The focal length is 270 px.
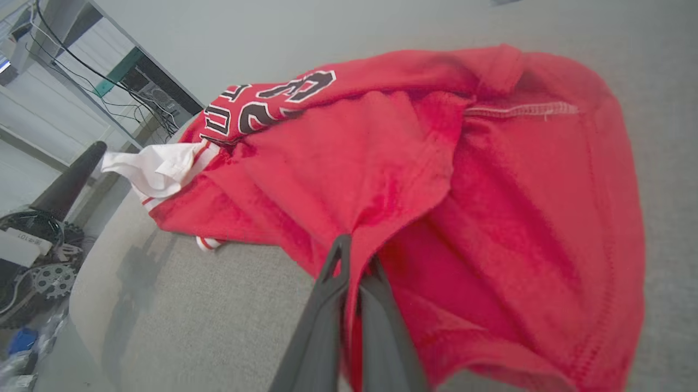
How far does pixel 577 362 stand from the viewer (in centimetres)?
9.5

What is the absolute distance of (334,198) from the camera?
5.48 inches

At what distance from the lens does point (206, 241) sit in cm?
24.5

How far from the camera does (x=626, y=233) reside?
0.356 ft

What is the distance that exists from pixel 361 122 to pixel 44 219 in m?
0.295

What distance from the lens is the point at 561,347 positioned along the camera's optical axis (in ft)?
0.324

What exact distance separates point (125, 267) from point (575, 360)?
0.433 m

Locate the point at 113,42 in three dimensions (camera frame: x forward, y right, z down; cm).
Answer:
(219.6, -200.6, -150.6)

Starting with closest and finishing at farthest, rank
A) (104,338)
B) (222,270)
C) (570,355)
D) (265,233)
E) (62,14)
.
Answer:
(570,355) → (265,233) → (222,270) → (104,338) → (62,14)

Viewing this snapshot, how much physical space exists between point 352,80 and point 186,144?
210 mm

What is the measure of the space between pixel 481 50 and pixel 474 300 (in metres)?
0.146

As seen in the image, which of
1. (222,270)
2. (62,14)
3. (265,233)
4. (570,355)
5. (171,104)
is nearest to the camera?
(570,355)

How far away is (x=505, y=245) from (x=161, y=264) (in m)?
0.319

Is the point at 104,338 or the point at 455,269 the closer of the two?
the point at 455,269

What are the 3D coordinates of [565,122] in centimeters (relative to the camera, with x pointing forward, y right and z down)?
(13.8, 11.5, -5.0)

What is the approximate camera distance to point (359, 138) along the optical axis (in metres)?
0.158

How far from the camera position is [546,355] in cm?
10.0

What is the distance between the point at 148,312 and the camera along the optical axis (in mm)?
260

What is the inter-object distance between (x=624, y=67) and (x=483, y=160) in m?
0.116

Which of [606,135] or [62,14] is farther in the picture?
[62,14]

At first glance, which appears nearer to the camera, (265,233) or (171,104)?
(265,233)

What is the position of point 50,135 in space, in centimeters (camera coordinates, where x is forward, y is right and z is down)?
(186.3, -217.9, -60.6)

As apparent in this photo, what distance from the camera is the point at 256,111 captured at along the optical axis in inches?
8.98
